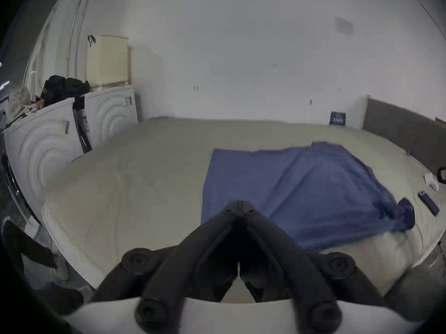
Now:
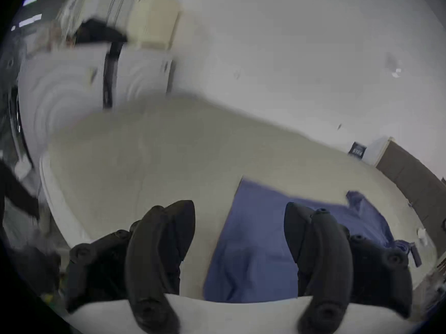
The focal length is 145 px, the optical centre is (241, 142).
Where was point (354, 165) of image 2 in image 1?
[336, 134]
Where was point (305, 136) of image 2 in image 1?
[279, 123]
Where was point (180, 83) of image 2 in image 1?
[148, 111]
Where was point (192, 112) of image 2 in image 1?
[160, 134]
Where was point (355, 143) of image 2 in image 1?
[332, 113]
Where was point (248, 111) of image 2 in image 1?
[217, 116]
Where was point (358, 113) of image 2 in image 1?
[325, 83]
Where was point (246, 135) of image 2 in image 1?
[213, 139]
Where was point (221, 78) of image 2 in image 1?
[183, 95]
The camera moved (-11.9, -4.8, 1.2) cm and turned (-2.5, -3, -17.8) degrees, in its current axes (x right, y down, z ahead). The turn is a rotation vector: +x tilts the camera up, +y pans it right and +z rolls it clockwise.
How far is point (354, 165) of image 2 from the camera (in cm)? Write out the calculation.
In image 1: (336, 134)
Lens distortion: too large to triangulate
Depth by eye: about 86.4 cm
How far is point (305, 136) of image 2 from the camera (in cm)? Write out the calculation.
In image 1: (279, 123)
Lens distortion: too large to triangulate
Depth by eye: about 112.0 cm
